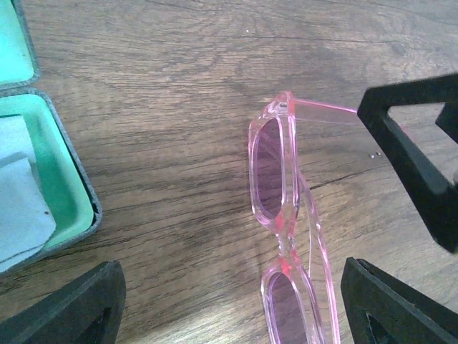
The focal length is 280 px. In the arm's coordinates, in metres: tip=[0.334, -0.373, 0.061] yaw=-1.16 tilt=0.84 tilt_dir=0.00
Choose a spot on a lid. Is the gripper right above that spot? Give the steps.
Lid: at (19, 71)
Going straight down, the gripper lands at: (193, 273)
Gap right in the image ≈ -0.080 m
Gap up in the image ≈ 0.076 m
Image right, in the arm's axes = (cos(yaw), sin(yaw)) = (cos(-1.16), sin(-1.16)) = (0.399, -0.917)
Image up, in the arm's axes = (-sin(yaw), cos(yaw)) = (0.917, 0.399)
Move = gap right × image right + gap up × image up = -0.080 × (0.399, -0.917) + 0.076 × (0.917, 0.399) = (0.038, 0.104) m
Goal = tip + move = (0.334, -0.373) + (0.038, 0.104) = (0.372, -0.269) m
Distance to move = √(0.038² + 0.104²) = 0.111 m
Lined up (within 0.02 m)? 0.111 ≥ 0.02, so no
